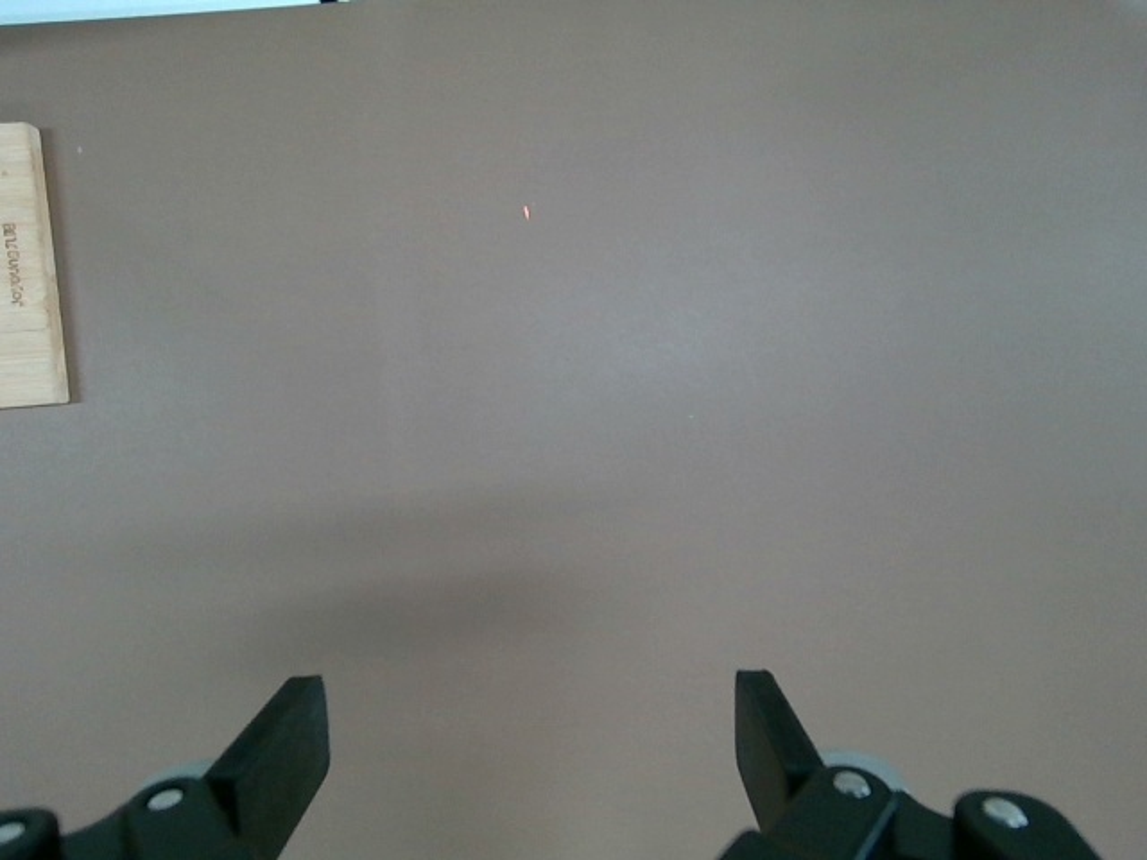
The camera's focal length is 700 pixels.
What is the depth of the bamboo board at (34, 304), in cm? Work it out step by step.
Real span: about 24.0 cm
Edge pixels: (34, 128), (34, 404)
Span in pixels = 404 - 128 = 276 px
Distance = focal length * real span / span in pixels = 700 * 24.0 / 276 = 60.9 cm
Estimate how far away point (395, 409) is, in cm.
62.1
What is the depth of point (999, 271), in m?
0.624
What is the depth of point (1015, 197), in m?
0.621
